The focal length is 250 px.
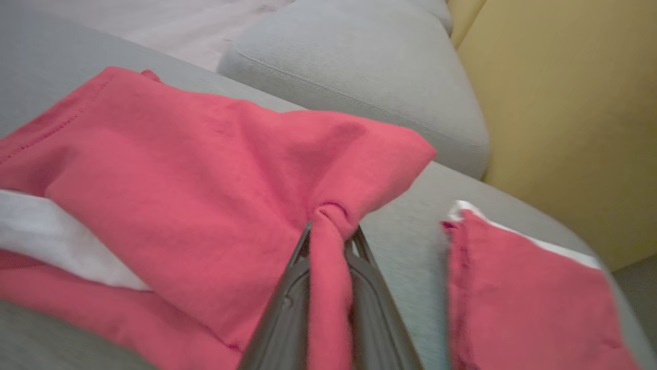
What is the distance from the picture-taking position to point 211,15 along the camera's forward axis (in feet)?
4.393

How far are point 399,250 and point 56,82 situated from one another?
1.066ft

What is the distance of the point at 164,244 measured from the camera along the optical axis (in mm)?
91

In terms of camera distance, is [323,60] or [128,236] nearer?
[128,236]

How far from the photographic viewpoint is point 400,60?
554 mm

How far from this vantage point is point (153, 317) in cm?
9.8

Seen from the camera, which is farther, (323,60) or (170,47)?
(170,47)

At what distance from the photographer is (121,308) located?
9.3cm

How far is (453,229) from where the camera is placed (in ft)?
0.597

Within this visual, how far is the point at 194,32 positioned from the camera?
3.822 ft

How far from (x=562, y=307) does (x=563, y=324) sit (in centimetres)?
1.3

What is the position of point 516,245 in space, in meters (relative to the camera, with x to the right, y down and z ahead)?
(0.138, 0.030, 0.183)

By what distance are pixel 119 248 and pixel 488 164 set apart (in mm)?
595

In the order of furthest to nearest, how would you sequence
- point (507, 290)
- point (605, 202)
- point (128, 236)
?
point (605, 202)
point (507, 290)
point (128, 236)

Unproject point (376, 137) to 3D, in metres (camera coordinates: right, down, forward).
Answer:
(0.019, -0.027, 0.102)

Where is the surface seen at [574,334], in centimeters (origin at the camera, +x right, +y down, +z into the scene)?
(15.8, 8.3, 15.4)

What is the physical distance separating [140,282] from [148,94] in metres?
0.091

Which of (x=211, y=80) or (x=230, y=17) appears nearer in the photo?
(x=211, y=80)

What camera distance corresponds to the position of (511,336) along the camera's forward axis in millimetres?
137

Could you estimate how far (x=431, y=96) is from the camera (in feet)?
1.601

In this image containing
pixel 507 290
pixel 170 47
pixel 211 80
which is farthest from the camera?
pixel 170 47

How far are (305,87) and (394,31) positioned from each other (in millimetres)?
445

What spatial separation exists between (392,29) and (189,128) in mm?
801
